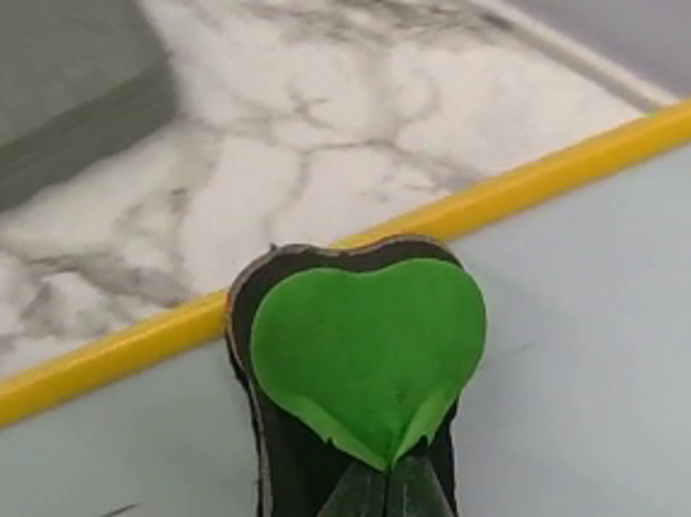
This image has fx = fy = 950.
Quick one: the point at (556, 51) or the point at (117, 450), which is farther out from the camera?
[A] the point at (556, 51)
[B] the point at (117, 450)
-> [A]
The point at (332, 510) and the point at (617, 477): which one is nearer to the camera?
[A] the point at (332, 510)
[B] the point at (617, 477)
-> [A]
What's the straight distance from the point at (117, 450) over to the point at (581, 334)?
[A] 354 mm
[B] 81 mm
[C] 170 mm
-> [B]
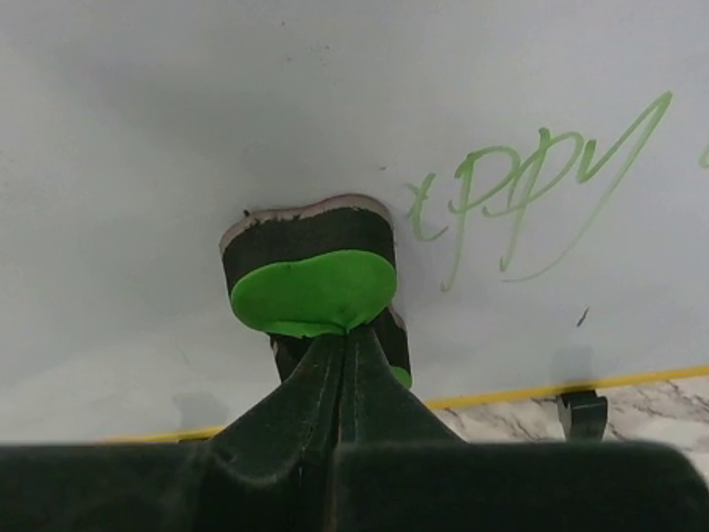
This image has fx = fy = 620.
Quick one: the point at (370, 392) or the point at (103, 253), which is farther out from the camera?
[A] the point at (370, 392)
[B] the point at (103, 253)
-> [B]
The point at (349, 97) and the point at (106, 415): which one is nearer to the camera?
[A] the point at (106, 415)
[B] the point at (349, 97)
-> [B]
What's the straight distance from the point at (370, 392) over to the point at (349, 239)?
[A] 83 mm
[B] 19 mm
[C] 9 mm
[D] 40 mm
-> [D]
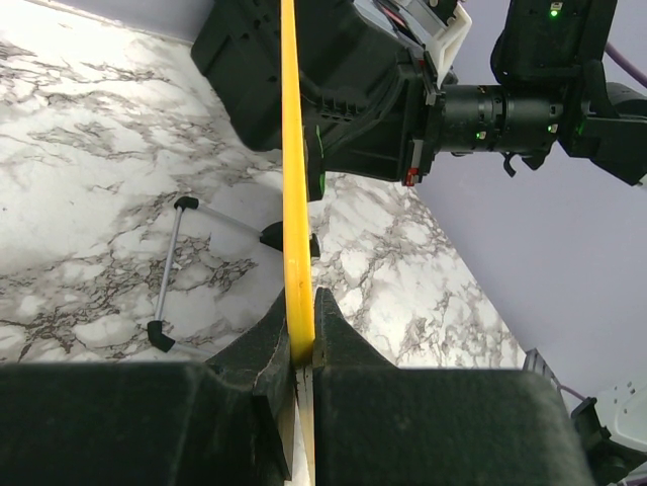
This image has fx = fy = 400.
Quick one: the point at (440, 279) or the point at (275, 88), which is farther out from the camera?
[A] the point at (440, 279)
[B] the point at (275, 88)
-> [A]
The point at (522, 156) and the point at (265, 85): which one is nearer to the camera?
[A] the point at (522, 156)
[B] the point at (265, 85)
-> [A]
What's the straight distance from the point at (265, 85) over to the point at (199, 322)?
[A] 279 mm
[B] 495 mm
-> [A]
